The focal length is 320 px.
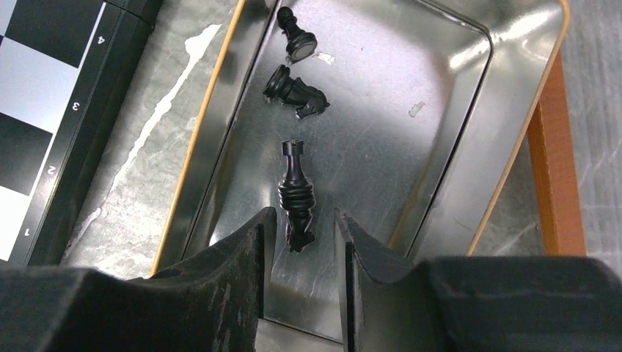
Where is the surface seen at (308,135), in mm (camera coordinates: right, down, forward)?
(-4, -20, 167)

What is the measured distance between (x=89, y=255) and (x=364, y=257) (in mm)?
158

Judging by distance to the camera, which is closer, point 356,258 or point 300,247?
point 356,258

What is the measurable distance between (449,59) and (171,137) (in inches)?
5.95

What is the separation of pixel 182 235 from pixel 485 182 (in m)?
0.139

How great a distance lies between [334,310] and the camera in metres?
0.180

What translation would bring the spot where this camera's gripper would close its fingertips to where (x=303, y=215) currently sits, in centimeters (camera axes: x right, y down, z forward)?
(-0.1, 0.1, 0.8)

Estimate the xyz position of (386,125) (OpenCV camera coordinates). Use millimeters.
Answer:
(37, -26, 169)

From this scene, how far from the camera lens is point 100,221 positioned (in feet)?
0.543

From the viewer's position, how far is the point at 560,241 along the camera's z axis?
0.161m

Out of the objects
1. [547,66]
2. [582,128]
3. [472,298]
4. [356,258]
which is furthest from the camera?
[582,128]

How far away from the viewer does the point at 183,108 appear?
6.39 inches

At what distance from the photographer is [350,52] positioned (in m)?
0.163

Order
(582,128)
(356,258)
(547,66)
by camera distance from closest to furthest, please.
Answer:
(356,258) → (547,66) → (582,128)

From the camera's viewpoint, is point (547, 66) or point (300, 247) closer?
point (547, 66)

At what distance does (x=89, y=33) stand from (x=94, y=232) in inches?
3.87

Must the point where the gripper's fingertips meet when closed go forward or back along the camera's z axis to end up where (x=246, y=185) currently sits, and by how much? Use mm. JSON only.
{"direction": "forward", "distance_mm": 19}

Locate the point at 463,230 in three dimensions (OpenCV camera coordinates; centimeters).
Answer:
(6.4, 2.5, 13.9)

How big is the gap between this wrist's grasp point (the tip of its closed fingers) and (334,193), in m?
0.028

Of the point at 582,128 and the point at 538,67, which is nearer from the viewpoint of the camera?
the point at 538,67

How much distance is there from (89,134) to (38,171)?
0.028 meters

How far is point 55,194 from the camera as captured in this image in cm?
14.7

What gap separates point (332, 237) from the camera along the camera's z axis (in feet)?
0.572

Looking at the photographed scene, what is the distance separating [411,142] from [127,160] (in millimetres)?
149

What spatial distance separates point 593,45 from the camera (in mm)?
176

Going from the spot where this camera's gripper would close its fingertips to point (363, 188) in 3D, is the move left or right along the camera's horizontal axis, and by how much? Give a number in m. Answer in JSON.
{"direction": "right", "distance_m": 0.031}

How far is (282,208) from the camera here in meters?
0.170
